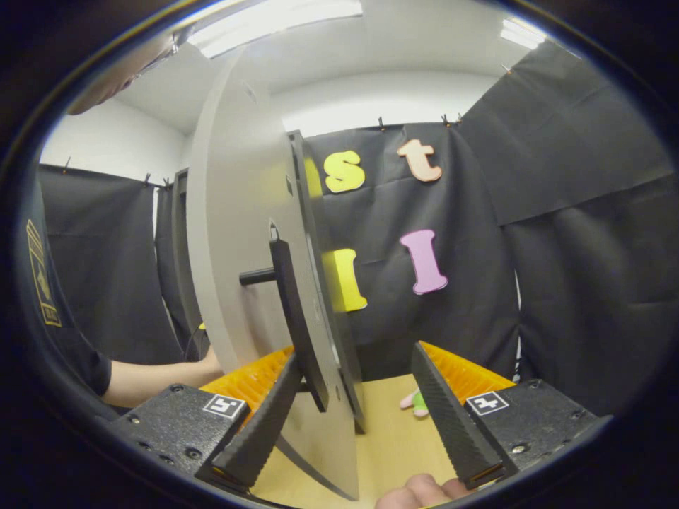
What distance separates the surface at (244, 404) from the camera? I need it in m. Just the number.
Answer: 0.065
Give me the depth of the surface at (385, 90). I need it in m. Just the number.
Answer: 1.149
At what distance from the camera does the surface at (373, 326) appear? I need it in m. Just the number.
Answer: 0.920
What's the range from the camera to the surface at (522, 358)? I need it in m. Just the number.
Answer: 0.737
Please report the distance between the lens and the surface at (515, 170). I need it in m. Just the number.
Answer: 0.640
